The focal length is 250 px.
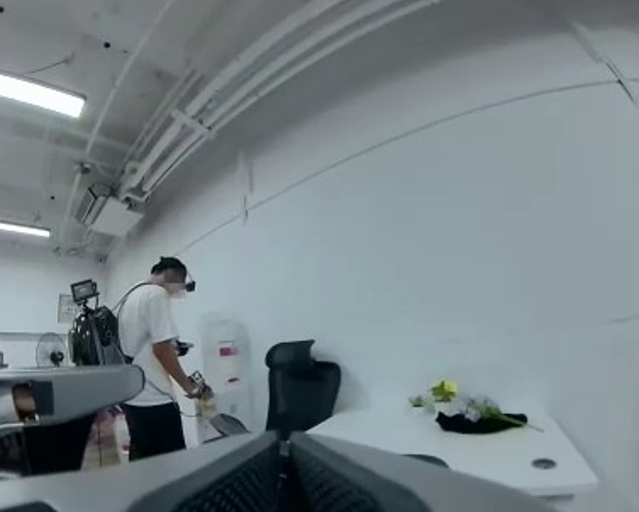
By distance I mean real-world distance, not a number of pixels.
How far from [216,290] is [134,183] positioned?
1.452 metres

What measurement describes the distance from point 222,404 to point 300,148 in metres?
1.821

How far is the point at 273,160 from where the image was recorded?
6.310 ft

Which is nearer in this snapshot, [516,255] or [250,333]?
[516,255]

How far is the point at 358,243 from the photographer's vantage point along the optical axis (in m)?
1.375

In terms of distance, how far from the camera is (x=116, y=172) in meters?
2.465

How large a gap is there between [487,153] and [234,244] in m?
1.725

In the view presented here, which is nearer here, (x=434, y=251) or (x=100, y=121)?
(x=434, y=251)

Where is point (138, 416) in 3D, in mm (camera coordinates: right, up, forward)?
(-976, -840, 988)

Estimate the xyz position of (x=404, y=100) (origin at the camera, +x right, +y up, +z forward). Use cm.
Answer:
(51.4, 93.5, 143.9)

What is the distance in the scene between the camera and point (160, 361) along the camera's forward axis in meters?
1.094

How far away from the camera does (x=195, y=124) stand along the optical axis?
1732 mm

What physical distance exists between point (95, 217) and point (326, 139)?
306.0cm

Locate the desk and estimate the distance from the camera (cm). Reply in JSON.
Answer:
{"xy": [490, 448], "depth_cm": 56.1}

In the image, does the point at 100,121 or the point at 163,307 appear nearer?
the point at 163,307

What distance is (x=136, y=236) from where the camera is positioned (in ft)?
10.903

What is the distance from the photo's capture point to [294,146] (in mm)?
1836

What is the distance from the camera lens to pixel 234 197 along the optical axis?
207.2 cm
